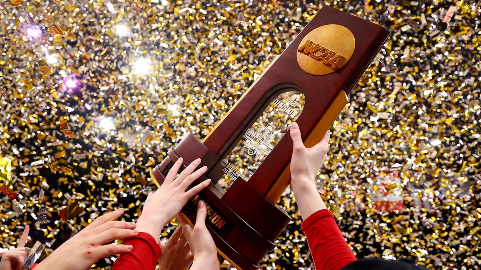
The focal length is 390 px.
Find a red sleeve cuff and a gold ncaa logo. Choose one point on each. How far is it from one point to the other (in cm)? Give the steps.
Red sleeve cuff: pixel (317, 217), depth ≈ 80.0 cm
Gold ncaa logo: pixel (325, 49), depth ≈ 87.8 cm
Offset in the image plane ≈ 36.7 cm
Depth offset = 87.8 - 80.0 = 7.8 cm
Straight-line distance = √(offset in the image plane² + depth offset²) = √(36.7² + 7.8²) = 37.5 cm
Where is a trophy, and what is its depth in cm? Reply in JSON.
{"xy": [324, 102], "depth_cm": 86.3}
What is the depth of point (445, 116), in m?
1.155
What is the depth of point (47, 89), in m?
1.239
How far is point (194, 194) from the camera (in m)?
0.860
